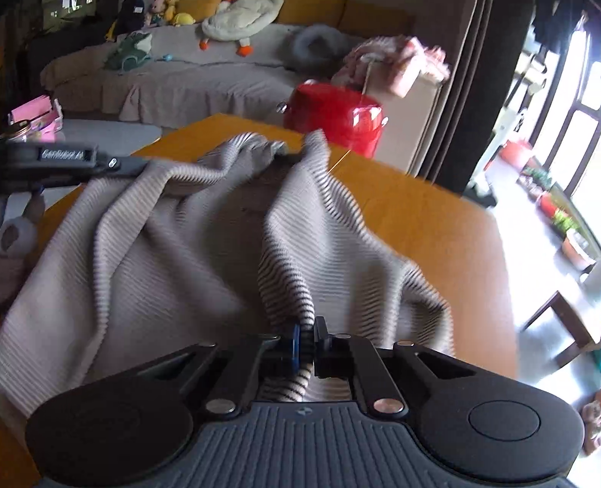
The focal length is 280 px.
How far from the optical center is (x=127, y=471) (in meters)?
0.033

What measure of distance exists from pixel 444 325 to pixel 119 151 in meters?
0.769

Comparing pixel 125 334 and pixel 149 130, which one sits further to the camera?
pixel 149 130

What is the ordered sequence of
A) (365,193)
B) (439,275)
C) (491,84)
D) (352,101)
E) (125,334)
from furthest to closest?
(491,84), (352,101), (365,193), (439,275), (125,334)

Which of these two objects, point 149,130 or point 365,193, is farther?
point 149,130

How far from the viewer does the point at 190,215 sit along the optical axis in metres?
0.228

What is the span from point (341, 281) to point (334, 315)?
0.104ft

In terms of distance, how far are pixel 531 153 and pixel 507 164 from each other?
0.406 meters

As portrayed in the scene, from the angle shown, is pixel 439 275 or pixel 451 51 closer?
pixel 439 275

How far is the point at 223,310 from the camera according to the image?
17.2 centimetres

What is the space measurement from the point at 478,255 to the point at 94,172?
407 mm

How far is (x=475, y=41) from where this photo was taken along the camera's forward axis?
70.2 cm

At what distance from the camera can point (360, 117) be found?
0.620m

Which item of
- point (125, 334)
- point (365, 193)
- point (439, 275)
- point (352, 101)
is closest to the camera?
point (125, 334)

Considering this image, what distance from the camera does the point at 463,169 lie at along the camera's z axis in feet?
4.296

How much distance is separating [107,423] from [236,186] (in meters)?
0.255

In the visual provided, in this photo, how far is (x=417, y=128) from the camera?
826 mm

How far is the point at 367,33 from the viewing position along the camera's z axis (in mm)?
1251

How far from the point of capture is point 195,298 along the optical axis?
179mm

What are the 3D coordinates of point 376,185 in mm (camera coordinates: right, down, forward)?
(103, -80, 372)

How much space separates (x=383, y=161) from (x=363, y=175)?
60.8 centimetres

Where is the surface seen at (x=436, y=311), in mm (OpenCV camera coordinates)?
(108, 53, 204)

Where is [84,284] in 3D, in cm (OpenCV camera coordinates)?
(-15.5, 2.7, 15.9)
